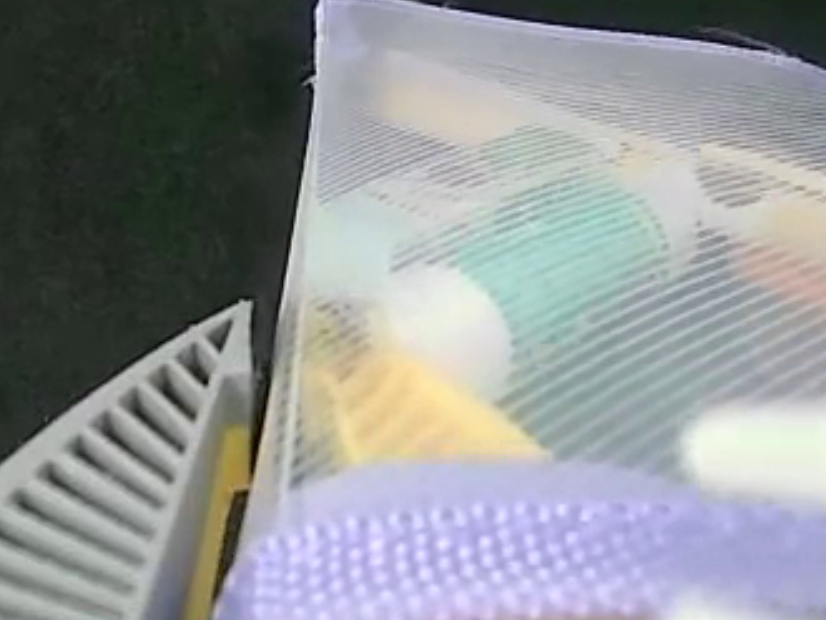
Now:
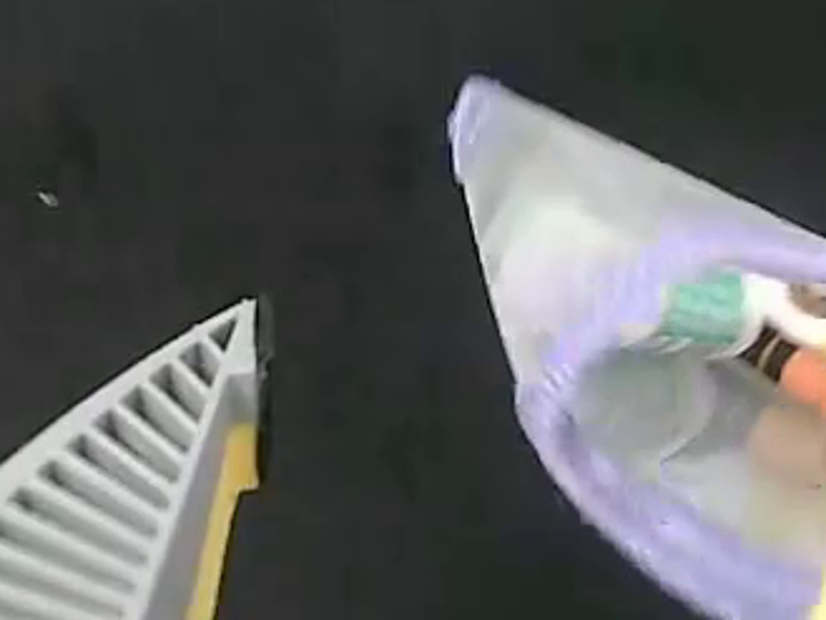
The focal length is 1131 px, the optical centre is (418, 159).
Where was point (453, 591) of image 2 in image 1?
hidden
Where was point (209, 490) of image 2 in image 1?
on the gripper
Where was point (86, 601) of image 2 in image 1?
on the gripper
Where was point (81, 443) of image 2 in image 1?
on the gripper
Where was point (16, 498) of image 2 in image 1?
on the gripper
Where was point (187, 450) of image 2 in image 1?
on the gripper
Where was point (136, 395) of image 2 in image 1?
on the gripper
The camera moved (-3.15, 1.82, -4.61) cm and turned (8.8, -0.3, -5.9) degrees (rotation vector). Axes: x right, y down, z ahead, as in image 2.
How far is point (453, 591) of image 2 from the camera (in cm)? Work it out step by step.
Same point in image 1: hidden, so can't triangulate
Depth by eye ~ 32.4 cm
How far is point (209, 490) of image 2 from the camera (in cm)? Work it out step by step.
Same point in image 1: it moves with the camera, so can't triangulate
Depth by eye ~ 11.2 cm
